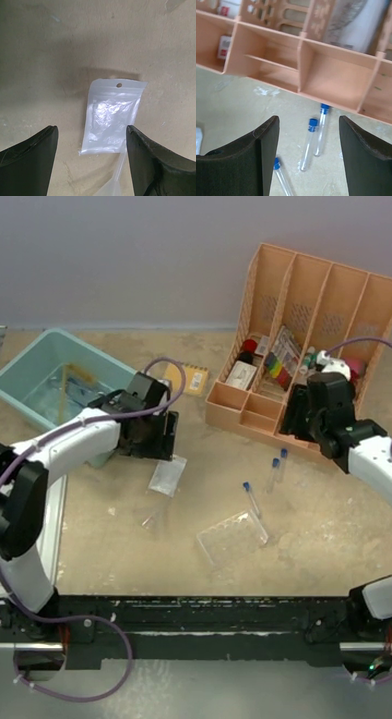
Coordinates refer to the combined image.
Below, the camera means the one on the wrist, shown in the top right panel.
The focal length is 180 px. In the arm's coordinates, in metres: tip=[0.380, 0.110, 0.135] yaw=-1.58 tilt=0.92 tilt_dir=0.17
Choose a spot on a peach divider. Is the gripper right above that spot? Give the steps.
Peach divider: pixel (338, 78)
Spot straight below the gripper: (326, 111)
Offset right in the image ≈ 0.019 m
Offset up in the image ≈ 0.045 m
Image right, in the arm's axes = (cos(yaw), sin(yaw)) = (cos(-1.58), sin(-1.58)) = (-0.009, -1.000)
Image up, in the arm's axes = (-sin(yaw), cos(yaw)) = (1.000, -0.009)
Move = offset right · image right + offset up · image up = 0.019 · (-0.009, -1.000) + 0.045 · (1.000, -0.009) = (0.045, -0.019) m
Goal = tip + move = (0.380, 0.110) + (0.045, -0.019) = (0.425, 0.091) m
Length of the move = √(0.045² + (-0.019)²) = 0.049 m
Lined up (within 0.02 m)? 0.049 ≥ 0.02, so no
